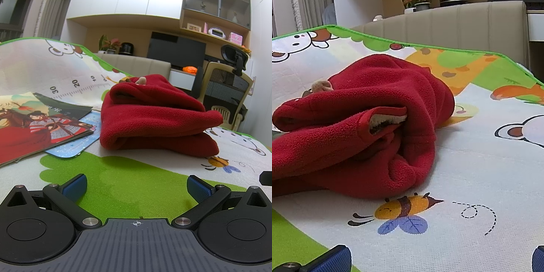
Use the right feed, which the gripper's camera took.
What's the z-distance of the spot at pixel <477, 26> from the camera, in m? 1.380 m.
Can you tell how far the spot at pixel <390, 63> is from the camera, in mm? 396 mm or so.
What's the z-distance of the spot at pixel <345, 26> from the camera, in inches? Depth: 84.4 in.
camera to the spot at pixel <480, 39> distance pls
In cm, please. Depth: 139.4 cm.
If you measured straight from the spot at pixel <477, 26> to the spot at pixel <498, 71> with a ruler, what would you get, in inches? Best guess: 29.0 in.
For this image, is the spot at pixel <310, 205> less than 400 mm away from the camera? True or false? true
